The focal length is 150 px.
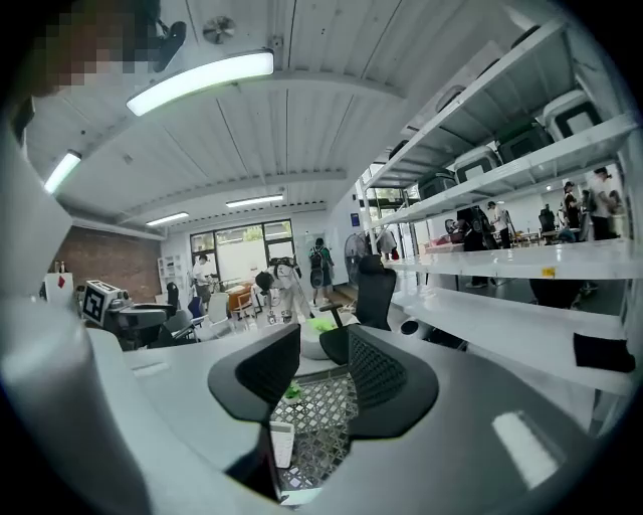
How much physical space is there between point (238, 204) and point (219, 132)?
1.546 m

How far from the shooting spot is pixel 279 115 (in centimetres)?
136.3

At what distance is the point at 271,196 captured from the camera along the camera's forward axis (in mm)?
2816

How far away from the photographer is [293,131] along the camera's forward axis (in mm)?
1674

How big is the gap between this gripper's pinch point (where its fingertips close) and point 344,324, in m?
2.130

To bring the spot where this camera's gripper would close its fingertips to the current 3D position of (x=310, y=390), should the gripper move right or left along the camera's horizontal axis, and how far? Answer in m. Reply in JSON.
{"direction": "left", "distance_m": 0.046}

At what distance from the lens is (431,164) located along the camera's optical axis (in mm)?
1074

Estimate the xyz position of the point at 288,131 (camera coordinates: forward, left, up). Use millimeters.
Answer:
(1655, 454, 1581)

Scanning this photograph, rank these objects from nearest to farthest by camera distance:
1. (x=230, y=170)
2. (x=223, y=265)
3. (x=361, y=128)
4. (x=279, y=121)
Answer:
1. (x=279, y=121)
2. (x=361, y=128)
3. (x=230, y=170)
4. (x=223, y=265)

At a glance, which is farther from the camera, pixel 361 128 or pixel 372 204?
pixel 372 204

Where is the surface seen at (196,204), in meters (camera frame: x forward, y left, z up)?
(2.888, 3.029, 1.110)

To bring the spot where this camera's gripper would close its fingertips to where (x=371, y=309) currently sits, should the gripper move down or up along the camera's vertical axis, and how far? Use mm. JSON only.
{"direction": "down", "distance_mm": 465}

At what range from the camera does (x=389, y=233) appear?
16.268ft

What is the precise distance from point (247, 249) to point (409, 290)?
4297 mm

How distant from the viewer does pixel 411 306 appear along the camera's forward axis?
115.3 centimetres

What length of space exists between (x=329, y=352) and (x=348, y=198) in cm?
472.9

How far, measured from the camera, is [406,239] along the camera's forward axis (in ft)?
18.599

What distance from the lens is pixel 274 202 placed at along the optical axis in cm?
406.2

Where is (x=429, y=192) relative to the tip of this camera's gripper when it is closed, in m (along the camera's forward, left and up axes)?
(0.810, -0.774, 0.476)

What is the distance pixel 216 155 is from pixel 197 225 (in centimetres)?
314.3

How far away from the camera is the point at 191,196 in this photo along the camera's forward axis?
224.6 centimetres

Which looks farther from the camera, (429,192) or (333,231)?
(333,231)

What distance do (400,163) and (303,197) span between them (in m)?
3.343

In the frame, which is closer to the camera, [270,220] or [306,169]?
[306,169]

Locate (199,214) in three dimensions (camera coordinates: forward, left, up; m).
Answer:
(3.442, 3.447, 1.014)

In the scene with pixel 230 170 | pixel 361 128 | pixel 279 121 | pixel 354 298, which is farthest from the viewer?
pixel 354 298

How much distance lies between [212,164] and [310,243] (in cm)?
295.9
